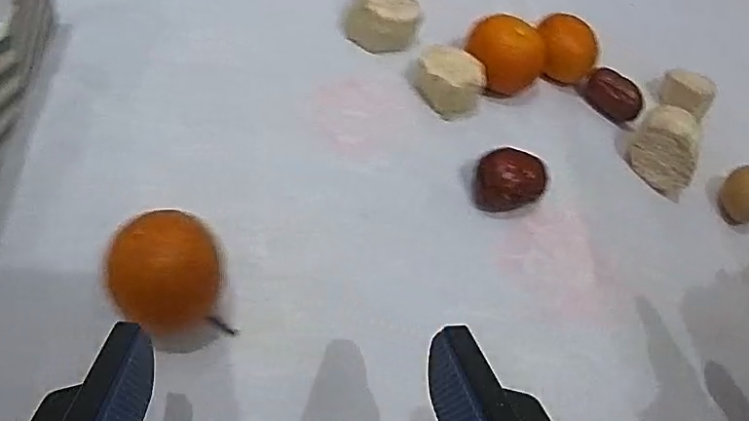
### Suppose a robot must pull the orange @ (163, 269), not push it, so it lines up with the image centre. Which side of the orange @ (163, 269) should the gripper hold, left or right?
right

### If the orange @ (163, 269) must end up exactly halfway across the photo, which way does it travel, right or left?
right

